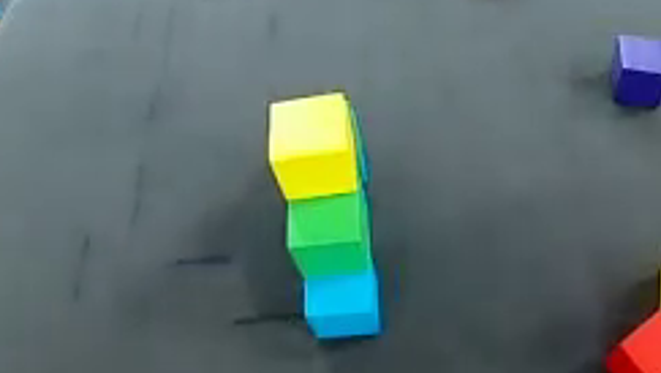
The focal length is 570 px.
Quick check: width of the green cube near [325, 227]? 33 mm
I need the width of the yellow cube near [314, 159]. 33 mm
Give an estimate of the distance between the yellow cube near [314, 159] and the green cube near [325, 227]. 29 mm
